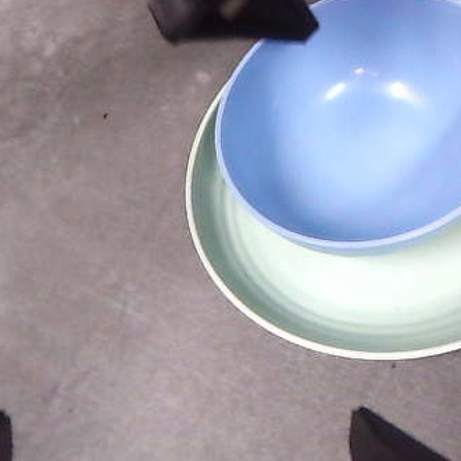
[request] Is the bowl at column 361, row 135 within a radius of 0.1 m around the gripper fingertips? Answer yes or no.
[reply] no
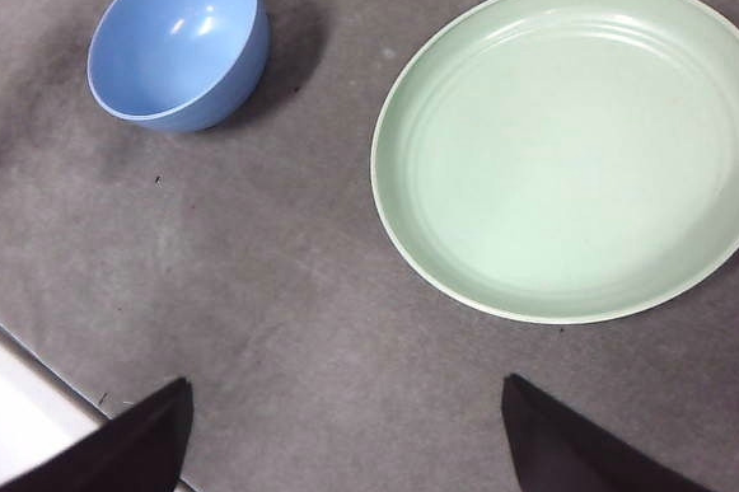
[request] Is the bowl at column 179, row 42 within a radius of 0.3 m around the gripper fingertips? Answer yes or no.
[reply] no
